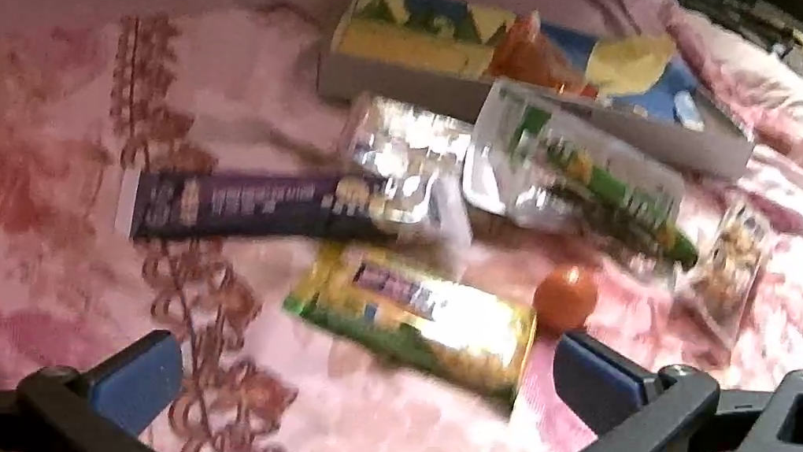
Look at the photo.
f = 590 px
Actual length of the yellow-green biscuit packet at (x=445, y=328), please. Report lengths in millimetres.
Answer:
106 millimetres or so.
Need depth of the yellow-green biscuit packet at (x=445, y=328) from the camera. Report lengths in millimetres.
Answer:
About 253 millimetres.
